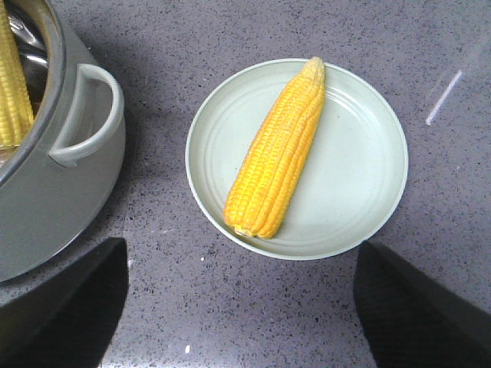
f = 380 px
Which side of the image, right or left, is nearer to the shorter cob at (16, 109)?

Left.

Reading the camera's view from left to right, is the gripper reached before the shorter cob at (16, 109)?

No.

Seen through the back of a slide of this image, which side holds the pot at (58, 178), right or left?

Right.

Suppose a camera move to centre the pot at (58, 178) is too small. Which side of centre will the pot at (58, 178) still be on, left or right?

Left.

